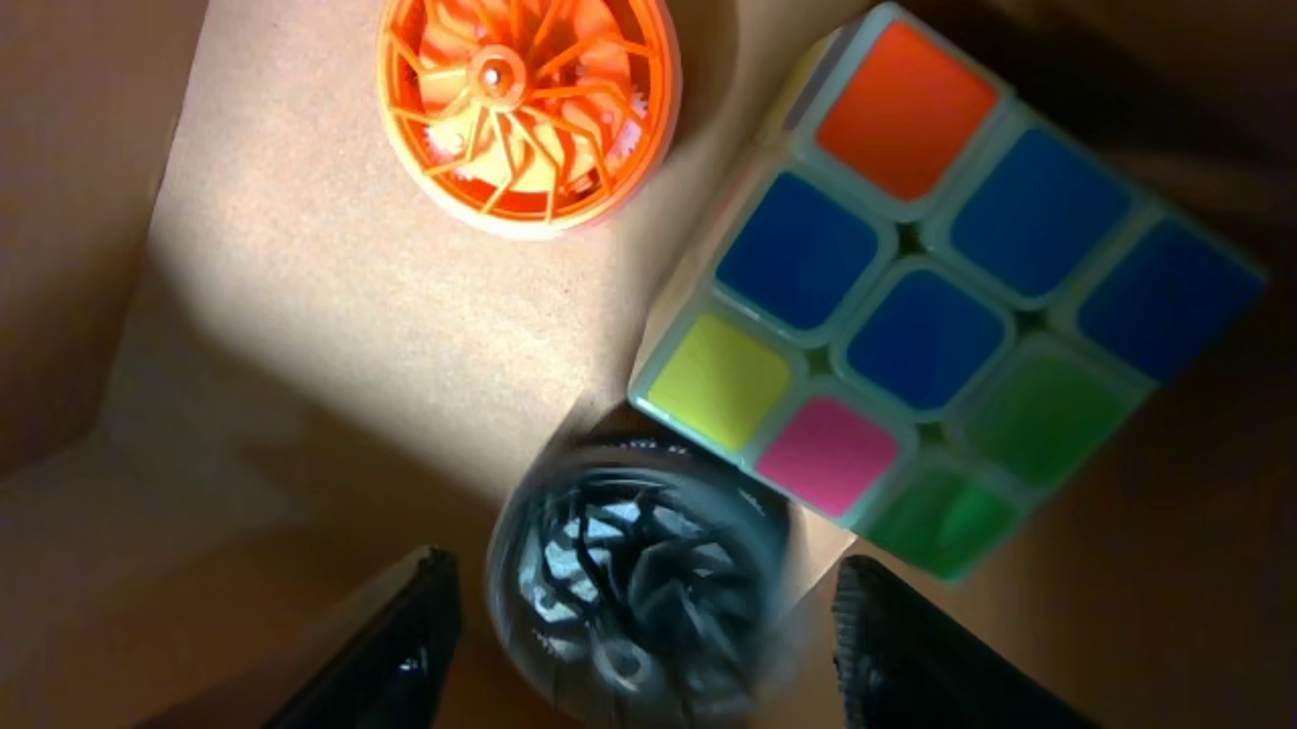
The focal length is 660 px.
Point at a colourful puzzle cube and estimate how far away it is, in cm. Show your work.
Location: (939, 300)
Opposite edges: (798, 500), (1063, 134)
Apparent size = √((1063 - 798)² + (500 - 134)²) = 452 px
Actual size ≈ 6.0 cm
Distance = focal length · actual size / apparent size = 660 · 6.0 / 452 = 8.8 cm
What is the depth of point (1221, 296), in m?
0.085
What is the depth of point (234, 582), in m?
0.167
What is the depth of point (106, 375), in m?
0.162
